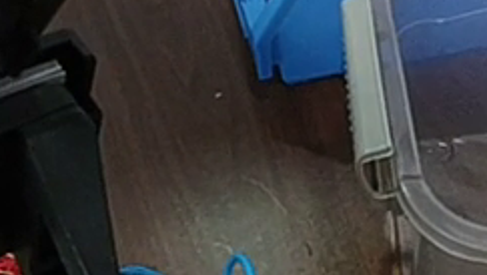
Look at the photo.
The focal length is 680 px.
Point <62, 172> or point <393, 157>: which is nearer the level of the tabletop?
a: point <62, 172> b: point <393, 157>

b

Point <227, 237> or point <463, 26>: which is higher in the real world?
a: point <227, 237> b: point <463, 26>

b

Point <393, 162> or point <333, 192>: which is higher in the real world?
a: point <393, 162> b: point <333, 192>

a

